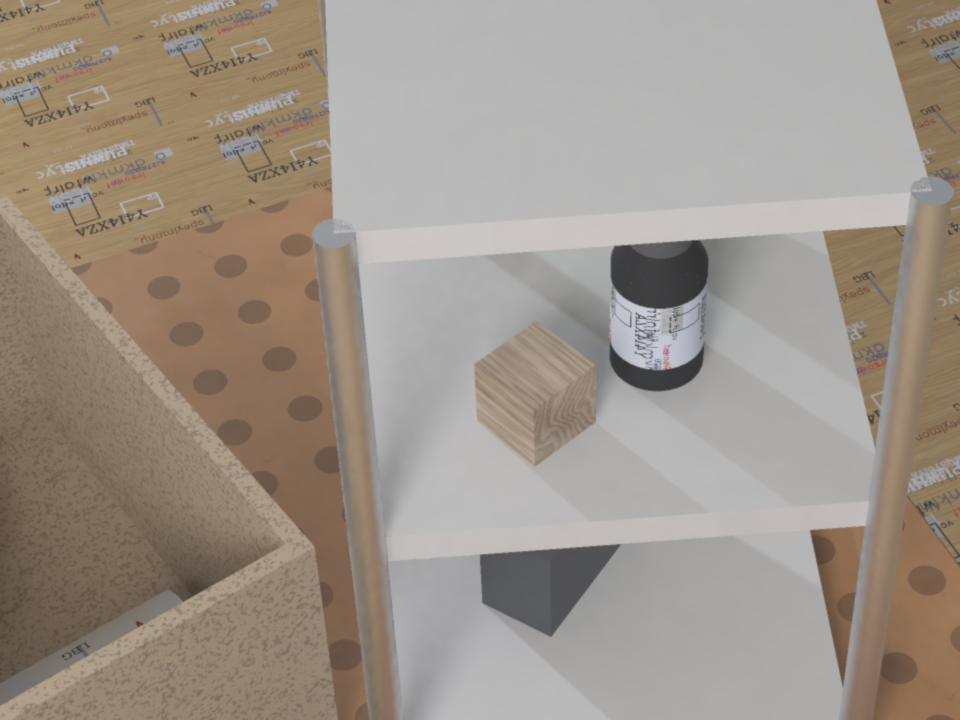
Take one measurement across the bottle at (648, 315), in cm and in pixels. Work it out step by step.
True size ~ 4.3 cm
Edge pixels: (610, 315), (705, 315)
Apparent size = 705 - 610 = 95 px
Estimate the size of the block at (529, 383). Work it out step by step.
True size ~ 5.4 cm
Edge pixels: (501, 345), (570, 439)
Apparent size = sqrt((570 - 501)**2 + (439 - 345)**2) = 117 px
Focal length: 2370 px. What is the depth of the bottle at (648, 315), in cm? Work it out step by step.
Depth = focal length * true size / apparent size = 2370 * 4.3 / 95 = 107.3 cm
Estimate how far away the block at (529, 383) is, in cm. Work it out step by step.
Depth = focal length * true size / apparent size = 2370 * 5.4 / 117 = 109.4 cm
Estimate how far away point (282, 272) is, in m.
1.459
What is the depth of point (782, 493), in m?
1.061
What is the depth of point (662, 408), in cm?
109.8
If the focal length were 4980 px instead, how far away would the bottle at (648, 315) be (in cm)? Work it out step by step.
Depth = focal length * true size / apparent size = 4980 * 4.3 / 95 = 225.4 cm
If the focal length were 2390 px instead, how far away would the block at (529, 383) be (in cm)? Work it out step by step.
Depth = focal length * true size / apparent size = 2390 * 5.4 / 117 = 110.3 cm
